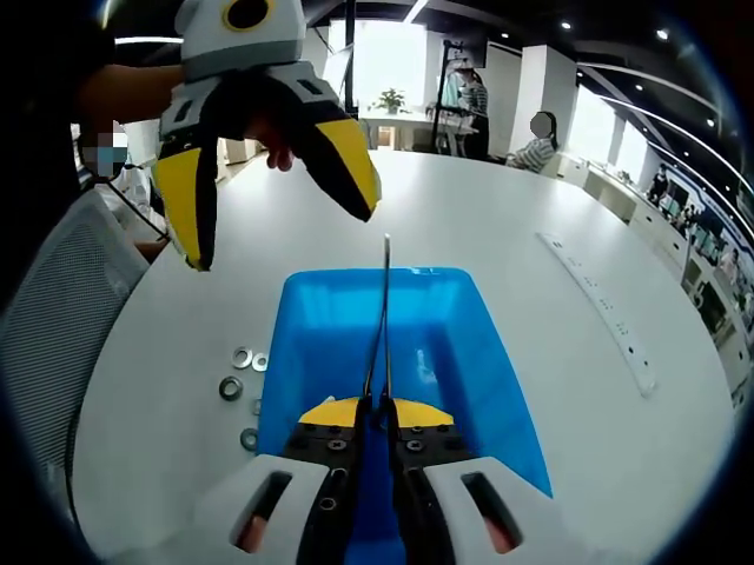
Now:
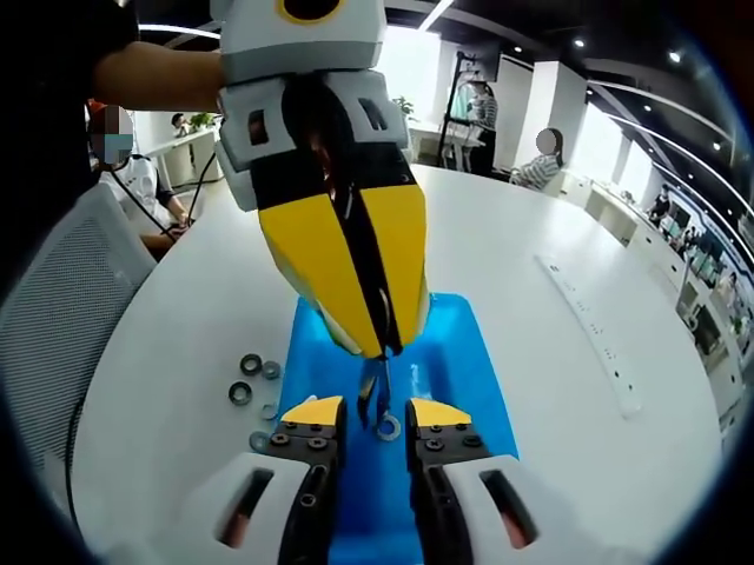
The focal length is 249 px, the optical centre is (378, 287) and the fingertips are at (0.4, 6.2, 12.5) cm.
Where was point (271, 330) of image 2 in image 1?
[261, 321]
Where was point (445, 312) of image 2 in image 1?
[446, 287]
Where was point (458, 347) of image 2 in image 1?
[463, 326]
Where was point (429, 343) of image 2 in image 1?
[431, 323]
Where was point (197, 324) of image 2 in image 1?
[188, 320]
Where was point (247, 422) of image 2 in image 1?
[238, 418]
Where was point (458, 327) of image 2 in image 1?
[462, 304]
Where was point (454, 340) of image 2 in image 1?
[458, 319]
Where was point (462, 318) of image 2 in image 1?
[465, 294]
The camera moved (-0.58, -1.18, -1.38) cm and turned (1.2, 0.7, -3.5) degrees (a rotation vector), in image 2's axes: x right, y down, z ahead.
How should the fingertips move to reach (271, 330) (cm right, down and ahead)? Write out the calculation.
In image 1: (261, 321)
Lens distortion: too large to triangulate
Depth ≈ 20.2 cm
Right of the camera ≈ -9.3 cm
Down from the camera ≈ 3.7 cm
Offset = (right, down, depth) - fingertips = (-9.3, 3.7, 20.2) - (0.4, 6.2, 12.5) = (-9.7, -2.5, 7.7) cm
Would the fingertips close on that exact spot? no
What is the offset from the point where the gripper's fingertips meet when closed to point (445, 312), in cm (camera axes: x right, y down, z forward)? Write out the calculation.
In image 1: (446, 287)
Lens distortion: small
Without the rotation = (446, 287) rotated by (-1.2, -0.7, 3.5) degrees = (442, 296)
Parallax in y = 296 - 312 = -16 px
Pixels from centre = 296 - 287 = 9 px
Depth = (focal length · move down - pixels from centre · move ahead) / parallax = (249 · (-1.18) - 9 · (-1.38)) / (-16) = (-293.82 - (-12.42)) / (-16) = -281.4 / (-16) = 17.6 cm
Right of the camera ≈ 4.9 cm
Down from the camera ≈ 1.8 cm
Offset = (right, down, depth) - fingertips = (4.9, 1.8, 17.6) - (0.4, 6.2, 12.5) = (4.5, -4.4, 5.1) cm
Would the fingertips close on that exact spot? no
